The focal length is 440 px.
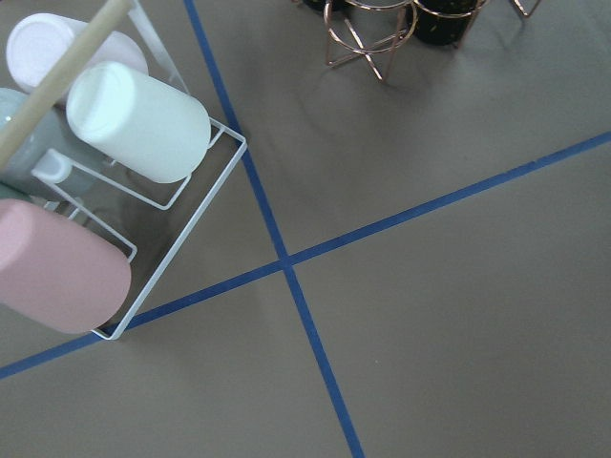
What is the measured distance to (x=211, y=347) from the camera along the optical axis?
408 millimetres

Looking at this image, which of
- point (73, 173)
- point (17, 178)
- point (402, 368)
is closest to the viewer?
point (17, 178)

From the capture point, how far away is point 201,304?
417mm

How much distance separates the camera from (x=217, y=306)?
0.416 meters

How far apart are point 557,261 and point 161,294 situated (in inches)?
14.68

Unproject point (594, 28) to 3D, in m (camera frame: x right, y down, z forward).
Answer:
(0.306, -0.216, 0.467)

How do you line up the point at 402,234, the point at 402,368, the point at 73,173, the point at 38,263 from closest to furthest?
the point at 38,263
the point at 73,173
the point at 402,368
the point at 402,234

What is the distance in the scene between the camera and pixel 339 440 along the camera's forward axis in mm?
388

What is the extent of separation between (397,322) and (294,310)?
96 millimetres

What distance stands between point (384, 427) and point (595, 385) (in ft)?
0.628

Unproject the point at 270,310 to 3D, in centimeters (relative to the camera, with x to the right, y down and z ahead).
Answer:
(-3.3, 7.4, 41.4)

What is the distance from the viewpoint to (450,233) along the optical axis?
0.425 meters

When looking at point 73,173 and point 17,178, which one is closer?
point 17,178

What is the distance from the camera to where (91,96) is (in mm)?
292

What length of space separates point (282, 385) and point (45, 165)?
0.261 m

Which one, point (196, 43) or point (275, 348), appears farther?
point (196, 43)

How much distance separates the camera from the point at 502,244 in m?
0.421

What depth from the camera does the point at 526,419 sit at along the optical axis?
38.7 cm

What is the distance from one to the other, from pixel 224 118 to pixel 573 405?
42.2 cm

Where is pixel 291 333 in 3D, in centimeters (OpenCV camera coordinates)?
(-1.3, 9.4, 40.9)

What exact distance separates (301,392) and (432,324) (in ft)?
0.441

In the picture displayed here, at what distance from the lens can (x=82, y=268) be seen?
0.300 meters

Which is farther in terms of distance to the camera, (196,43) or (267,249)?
(196,43)
